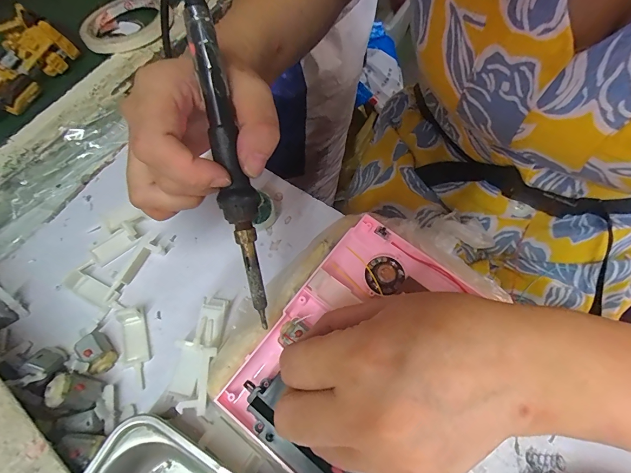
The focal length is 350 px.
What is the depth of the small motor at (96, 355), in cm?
25.4
